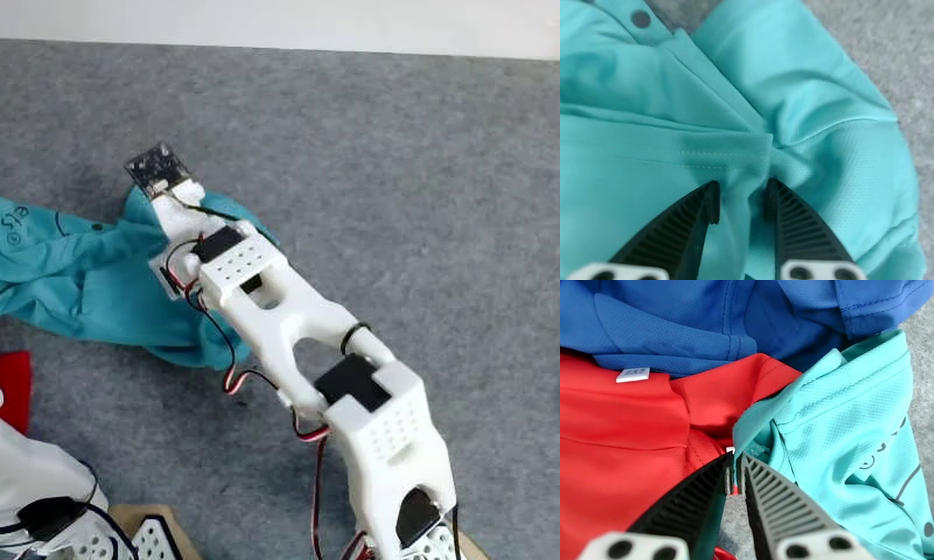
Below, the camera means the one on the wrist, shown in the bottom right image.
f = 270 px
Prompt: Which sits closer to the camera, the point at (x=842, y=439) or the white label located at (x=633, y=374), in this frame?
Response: white label located at (x=633, y=374)

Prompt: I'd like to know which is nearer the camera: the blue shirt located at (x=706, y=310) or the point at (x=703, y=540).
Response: point at (x=703, y=540)

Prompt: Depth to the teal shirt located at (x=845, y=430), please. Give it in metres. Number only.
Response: 0.149

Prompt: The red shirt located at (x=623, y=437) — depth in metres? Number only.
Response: 0.131

